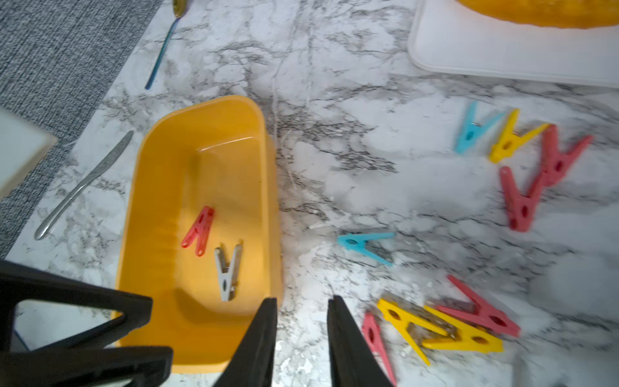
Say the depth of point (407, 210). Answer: 22.3 cm.
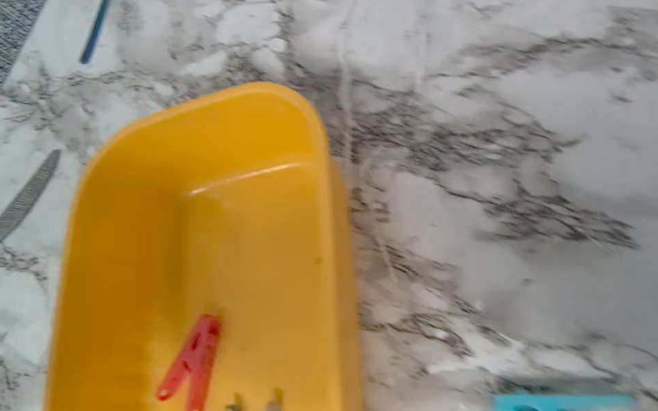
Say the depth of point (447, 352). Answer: 22.8 cm.
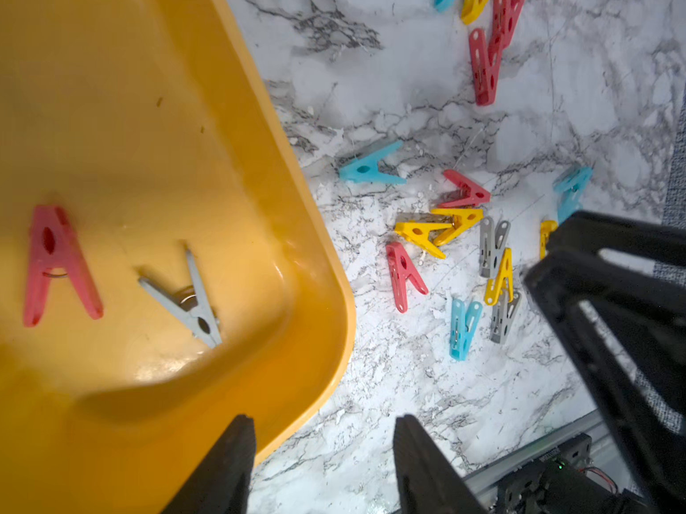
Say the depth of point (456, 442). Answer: 32.0 cm.
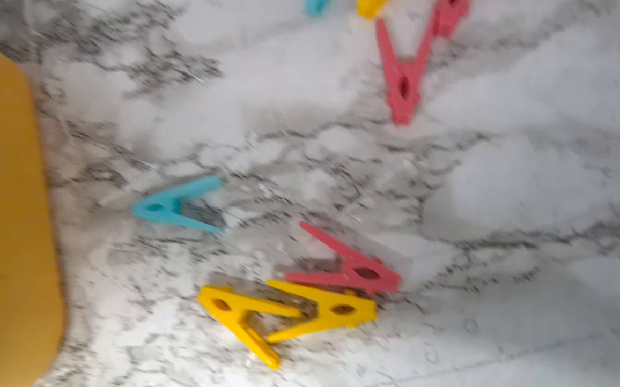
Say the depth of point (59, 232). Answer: 22.1 cm.
